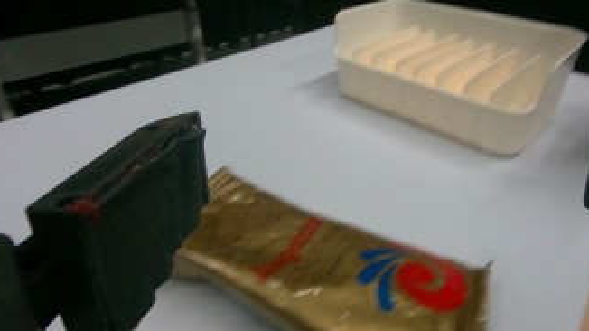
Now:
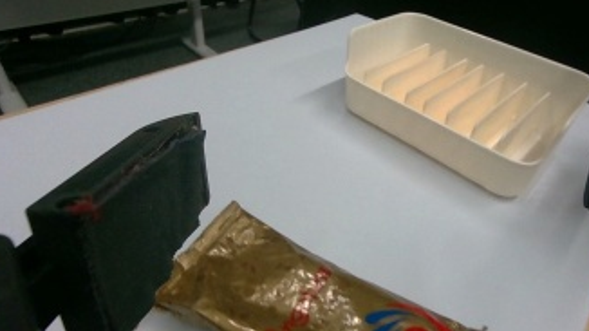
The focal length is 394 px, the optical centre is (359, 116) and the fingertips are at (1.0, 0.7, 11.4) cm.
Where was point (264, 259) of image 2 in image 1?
[254, 214]
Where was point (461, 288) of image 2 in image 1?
[465, 236]
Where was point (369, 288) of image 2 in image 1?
[363, 232]
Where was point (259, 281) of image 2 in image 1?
[247, 230]
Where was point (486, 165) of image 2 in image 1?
[482, 123]
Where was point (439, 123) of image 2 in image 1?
[430, 87]
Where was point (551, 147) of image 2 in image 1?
[545, 96]
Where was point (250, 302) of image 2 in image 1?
[237, 247]
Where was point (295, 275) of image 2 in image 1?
[284, 224]
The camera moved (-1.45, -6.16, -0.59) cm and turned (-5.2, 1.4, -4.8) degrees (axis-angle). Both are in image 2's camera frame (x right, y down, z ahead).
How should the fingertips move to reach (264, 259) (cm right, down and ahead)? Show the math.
Same point in image 1: (254, 214)
Lens distortion: small
Without the rotation = (254, 214) rotated by (5.2, -1.4, 4.8) degrees = (239, 168)
Shift in y = 168 - 259 = -91 px
Pixels from centre = 168 - 116 = 52 px
Depth = (focal length * move down - pixels from centre * move ahead) / shift = (394 * (-6.16) - 52 * (-0.59)) / (-91) = (-2427.04 - (-30.68)) / (-91) = -2396.36 / (-91) = 26.3 cm
Right of the camera = (x - centre x) * depth / focal length = (264 - 359) * 26.3 / 394 = -6.3 cm
Down from the camera = (y - centre y) * depth / focal length = (259 - 116) * 26.3 / 394 = 9.5 cm
From the fingertips = (right, down, depth) - fingertips = (-6.3, 9.5, 26.3) - (1.0, 0.7, 11.4) = (-7.3, 8.8, 14.9) cm
Would the fingertips close on that exact spot? no
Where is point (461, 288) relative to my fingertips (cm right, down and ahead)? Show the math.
Same point in image 1: (465, 236)
Lens distortion: small
Without the rotation = (465, 236) rotated by (5.2, -1.4, 4.8) degrees = (444, 205)
Shift in y = 205 - 288 = -83 px
Pixels from centre = 205 - 116 = 89 px
Depth = (focal length * move down - pixels from centre * move ahead) / shift = (394 * (-6.16) - 89 * (-0.59)) / (-83) = (-2427.04 - (-52.51)) / (-83) = -2374.53 / (-83) = 28.6 cm
Right of the camera = (x - centre x) * depth / focal length = (461 - 359) * 28.6 / 394 = 7.4 cm
Down from the camera = (y - centre y) * depth / focal length = (288 - 116) * 28.6 / 394 = 12.5 cm
From the fingertips = (right, down, depth) - fingertips = (7.4, 12.5, 28.6) - (1.0, 0.7, 11.4) = (6.4, 11.8, 17.2) cm
Would the fingertips close on that exact spot? no
